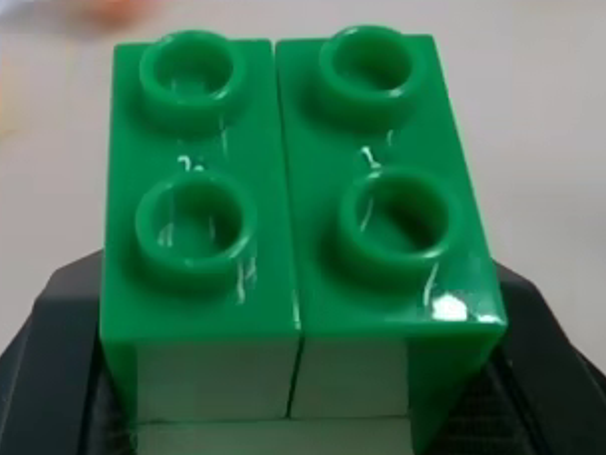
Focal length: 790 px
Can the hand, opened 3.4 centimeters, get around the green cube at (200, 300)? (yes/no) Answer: Yes
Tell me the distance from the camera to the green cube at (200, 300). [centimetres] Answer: 6.8 centimeters
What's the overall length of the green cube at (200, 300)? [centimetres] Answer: 3.9 centimeters
